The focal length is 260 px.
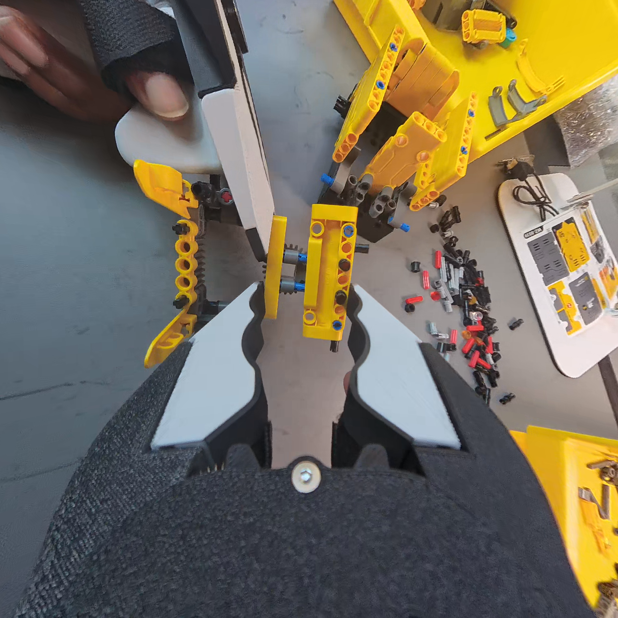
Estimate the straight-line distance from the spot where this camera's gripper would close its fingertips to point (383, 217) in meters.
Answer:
0.08

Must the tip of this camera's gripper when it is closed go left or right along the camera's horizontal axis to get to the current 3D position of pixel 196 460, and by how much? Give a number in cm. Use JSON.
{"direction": "left", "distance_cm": 2.5}

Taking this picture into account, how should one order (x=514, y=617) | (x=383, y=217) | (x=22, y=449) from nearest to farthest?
(x=514, y=617) < (x=22, y=449) < (x=383, y=217)

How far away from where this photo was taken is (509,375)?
248 millimetres

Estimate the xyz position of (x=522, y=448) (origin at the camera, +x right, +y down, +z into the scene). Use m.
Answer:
(0.174, 0.114, 0.211)

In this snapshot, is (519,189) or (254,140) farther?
(519,189)

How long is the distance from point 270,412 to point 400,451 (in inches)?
4.50

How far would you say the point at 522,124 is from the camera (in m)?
0.18

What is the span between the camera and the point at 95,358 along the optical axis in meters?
0.14

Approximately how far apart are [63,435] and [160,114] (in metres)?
0.15

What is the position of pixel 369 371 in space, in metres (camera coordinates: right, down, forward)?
(0.019, 0.019, 0.080)

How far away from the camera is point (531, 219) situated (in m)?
0.29

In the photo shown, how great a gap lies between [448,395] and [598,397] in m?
0.37

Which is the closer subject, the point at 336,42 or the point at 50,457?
the point at 50,457

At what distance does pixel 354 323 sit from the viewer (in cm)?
10.5

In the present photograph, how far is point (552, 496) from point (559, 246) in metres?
0.25

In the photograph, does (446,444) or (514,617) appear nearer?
(514,617)

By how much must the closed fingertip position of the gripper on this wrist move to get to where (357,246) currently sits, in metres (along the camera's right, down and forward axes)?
(0.026, -0.019, -0.015)

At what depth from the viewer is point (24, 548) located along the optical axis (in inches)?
4.56

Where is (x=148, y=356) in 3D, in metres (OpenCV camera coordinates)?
(-0.071, 0.021, 0.115)

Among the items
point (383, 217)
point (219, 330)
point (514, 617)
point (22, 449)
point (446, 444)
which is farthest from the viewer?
point (383, 217)

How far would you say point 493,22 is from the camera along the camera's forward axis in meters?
0.29

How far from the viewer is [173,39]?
94 millimetres

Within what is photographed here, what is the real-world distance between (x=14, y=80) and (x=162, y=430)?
0.694 ft

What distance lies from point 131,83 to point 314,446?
20.2cm

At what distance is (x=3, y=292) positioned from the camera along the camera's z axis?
0.415 feet

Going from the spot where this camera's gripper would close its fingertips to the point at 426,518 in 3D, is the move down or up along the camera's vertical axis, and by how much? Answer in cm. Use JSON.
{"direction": "down", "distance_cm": 5.2}
